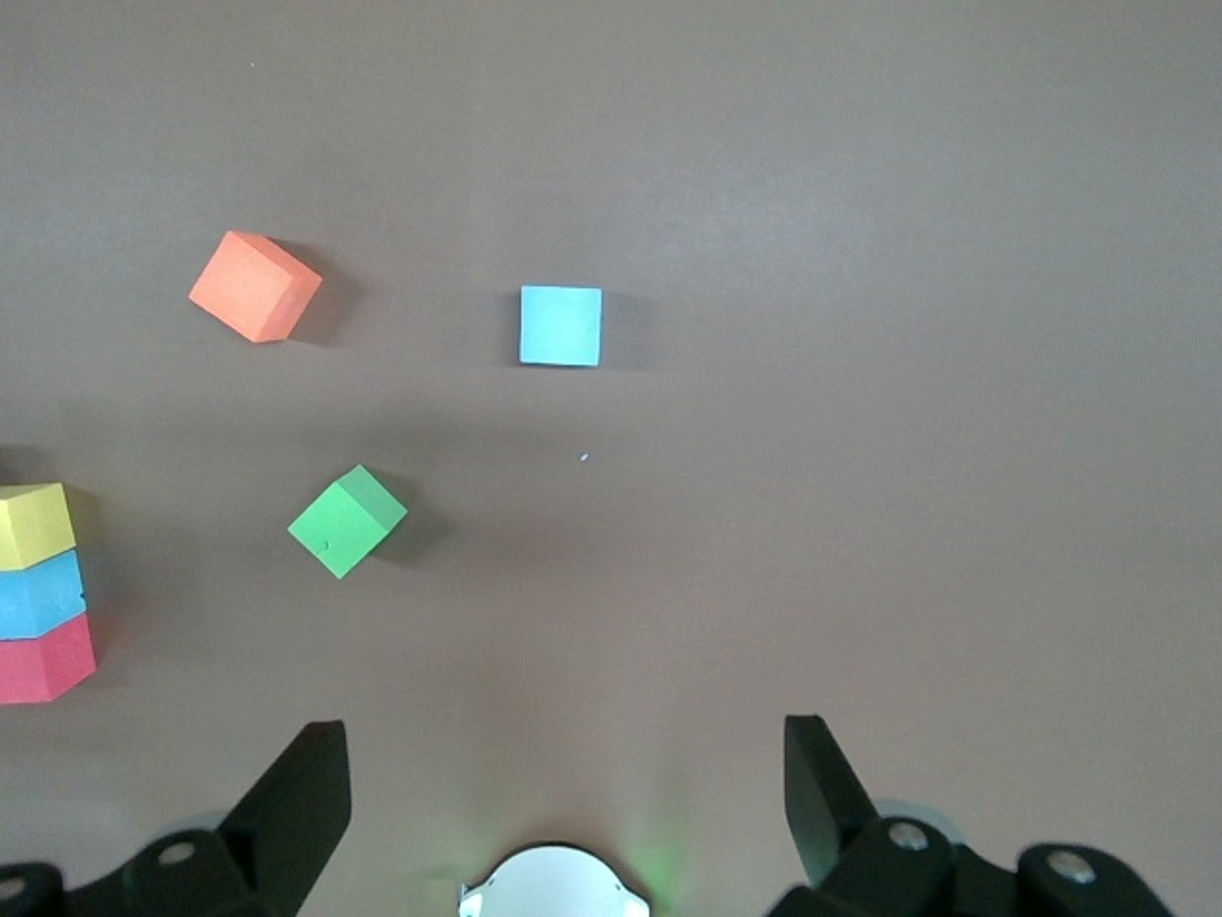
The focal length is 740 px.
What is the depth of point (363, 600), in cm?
67.7
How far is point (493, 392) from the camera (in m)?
0.637
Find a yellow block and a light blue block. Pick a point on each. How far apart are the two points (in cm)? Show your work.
Yellow block: pixel (35, 526), depth ≈ 61.5 cm
Light blue block: pixel (562, 316), depth ≈ 56.7 cm
Difference across the image ≈ 47.7 cm
Depth difference = 61.5 - 56.7 = 4.8 cm
Straight-line distance = √(difference across the image² + depth difference²) = √(47.7² + 4.8²) = 47.9 cm
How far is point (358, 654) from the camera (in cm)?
68.8
